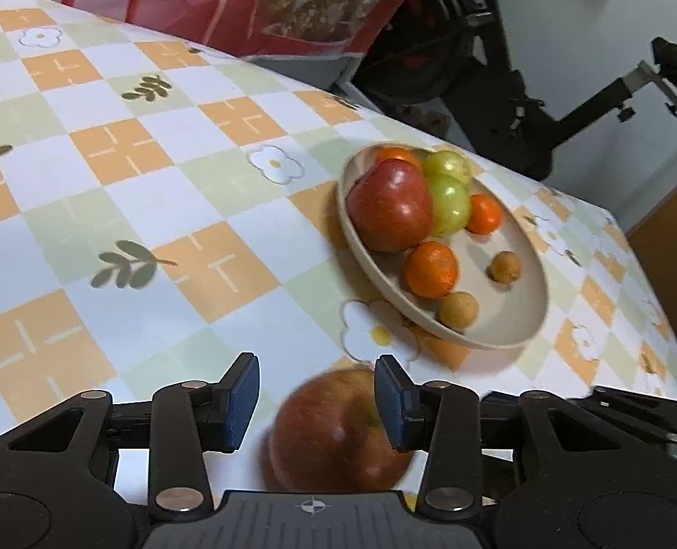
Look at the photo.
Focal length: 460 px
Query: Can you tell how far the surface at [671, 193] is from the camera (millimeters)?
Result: Around 758 mm.
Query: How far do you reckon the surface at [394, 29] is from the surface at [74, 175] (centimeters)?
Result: Around 127.7 cm.
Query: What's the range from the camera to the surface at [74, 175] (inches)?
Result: Around 9.5 in.
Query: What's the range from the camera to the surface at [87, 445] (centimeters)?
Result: Around 7.2 cm.
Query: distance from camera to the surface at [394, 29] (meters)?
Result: Around 1.258 m.
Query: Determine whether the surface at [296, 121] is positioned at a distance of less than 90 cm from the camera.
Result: Yes.
